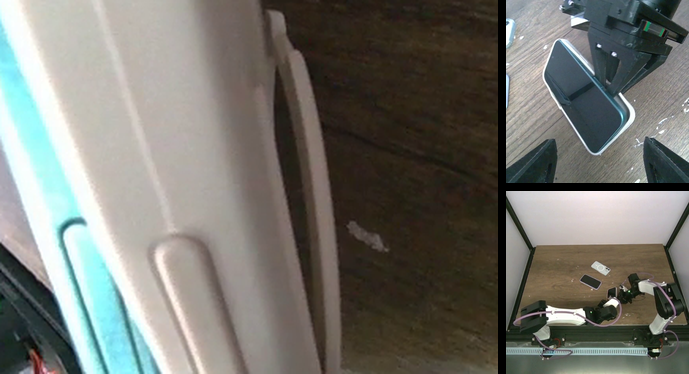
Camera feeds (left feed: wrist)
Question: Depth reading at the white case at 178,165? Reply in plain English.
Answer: Approximately 41 mm.

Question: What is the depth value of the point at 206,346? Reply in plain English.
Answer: Maybe 48 mm.

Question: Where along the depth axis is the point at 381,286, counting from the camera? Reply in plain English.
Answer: Estimated at 113 mm.

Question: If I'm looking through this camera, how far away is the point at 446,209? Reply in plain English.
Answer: Its depth is about 91 mm.

